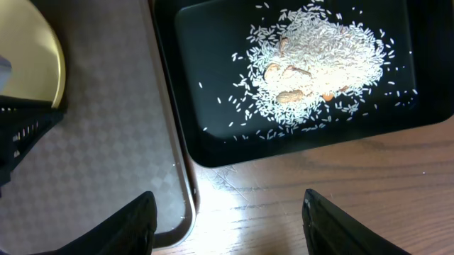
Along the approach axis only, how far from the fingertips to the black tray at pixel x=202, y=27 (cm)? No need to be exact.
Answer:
21
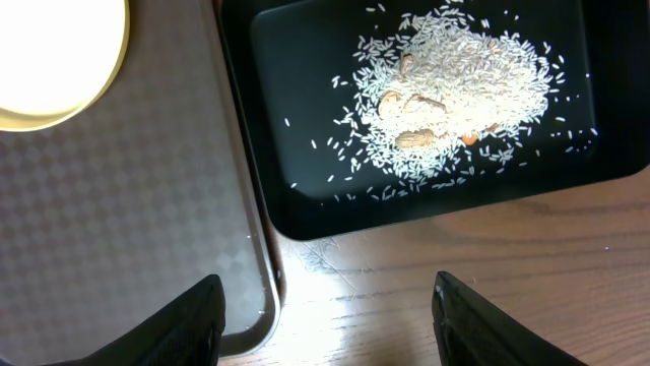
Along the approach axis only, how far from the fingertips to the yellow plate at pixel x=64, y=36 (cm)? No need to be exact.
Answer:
21
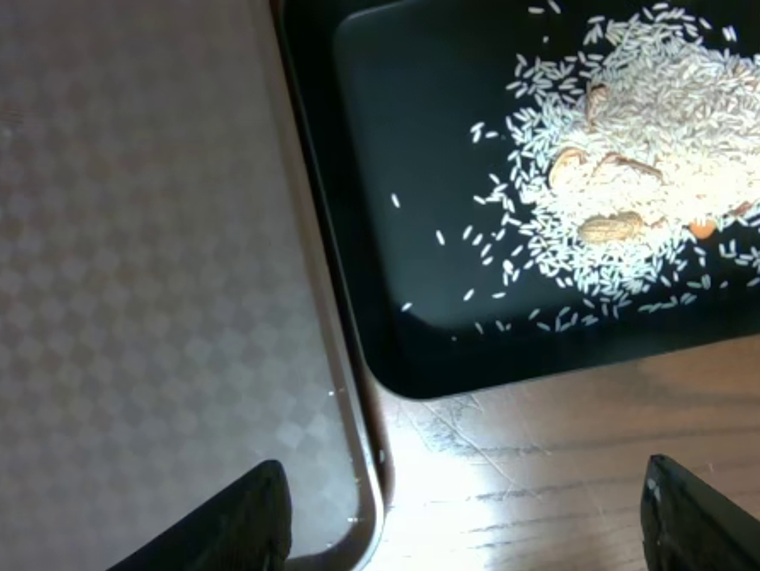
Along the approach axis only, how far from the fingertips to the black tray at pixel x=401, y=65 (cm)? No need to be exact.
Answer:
21
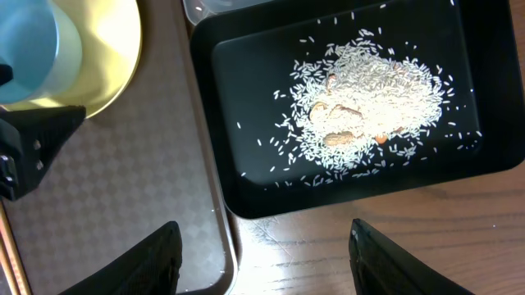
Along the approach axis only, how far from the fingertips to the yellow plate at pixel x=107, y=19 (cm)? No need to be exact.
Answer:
23
